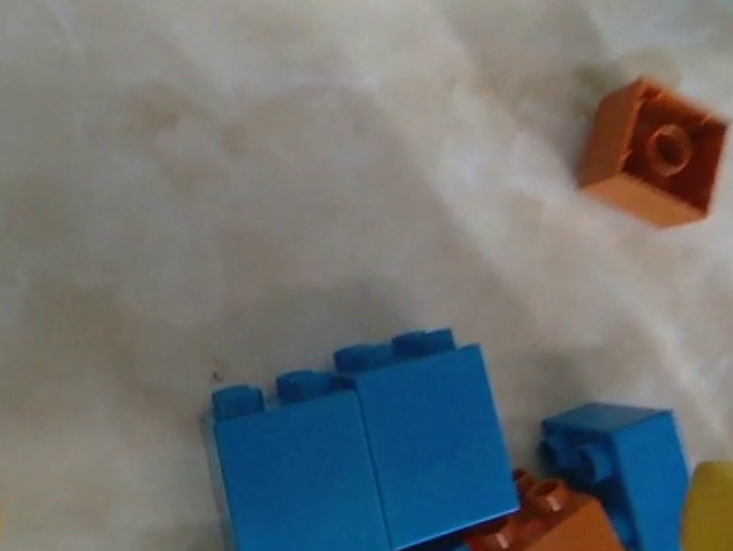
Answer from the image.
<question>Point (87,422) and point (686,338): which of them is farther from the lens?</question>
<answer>point (686,338)</answer>
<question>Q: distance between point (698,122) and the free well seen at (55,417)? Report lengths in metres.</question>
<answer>no free well in view</answer>
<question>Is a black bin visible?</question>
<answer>no</answer>
